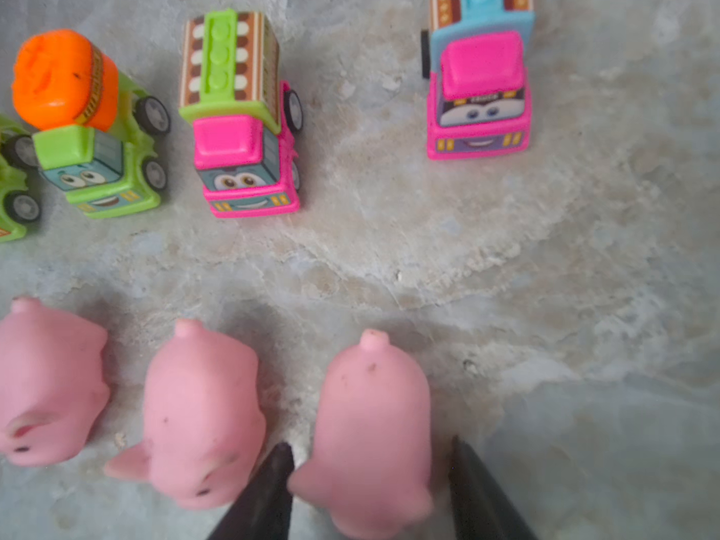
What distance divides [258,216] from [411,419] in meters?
0.077

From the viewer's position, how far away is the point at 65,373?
11.3 cm

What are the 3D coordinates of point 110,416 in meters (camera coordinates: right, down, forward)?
(-0.089, 0.049, 0.127)

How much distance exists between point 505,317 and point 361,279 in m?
0.046

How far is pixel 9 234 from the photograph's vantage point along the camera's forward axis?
0.139m

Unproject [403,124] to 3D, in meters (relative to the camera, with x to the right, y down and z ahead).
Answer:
(0.015, -0.047, 0.117)

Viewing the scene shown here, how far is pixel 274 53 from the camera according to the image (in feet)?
0.346

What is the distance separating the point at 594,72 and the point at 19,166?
0.707 ft

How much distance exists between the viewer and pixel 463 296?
0.343 feet

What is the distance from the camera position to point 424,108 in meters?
0.116

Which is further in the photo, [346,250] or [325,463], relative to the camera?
[346,250]

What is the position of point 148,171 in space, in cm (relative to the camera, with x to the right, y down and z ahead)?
(-7.7, -3.4, 12.8)

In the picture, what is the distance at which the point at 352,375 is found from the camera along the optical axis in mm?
84

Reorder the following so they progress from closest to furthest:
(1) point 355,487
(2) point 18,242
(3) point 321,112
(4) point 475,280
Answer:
(1) point 355,487, (4) point 475,280, (3) point 321,112, (2) point 18,242

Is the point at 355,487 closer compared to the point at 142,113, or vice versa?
the point at 355,487

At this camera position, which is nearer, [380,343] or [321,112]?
[380,343]

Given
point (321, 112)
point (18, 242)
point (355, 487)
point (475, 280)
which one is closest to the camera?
point (355, 487)

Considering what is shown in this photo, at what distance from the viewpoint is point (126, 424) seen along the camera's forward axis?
125 mm

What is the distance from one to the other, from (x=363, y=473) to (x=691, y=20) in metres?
0.154

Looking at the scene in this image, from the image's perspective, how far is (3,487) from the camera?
13.2cm

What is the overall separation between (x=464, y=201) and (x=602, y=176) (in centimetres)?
4.1

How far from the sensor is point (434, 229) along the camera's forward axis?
0.359 ft

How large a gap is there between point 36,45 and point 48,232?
68 mm
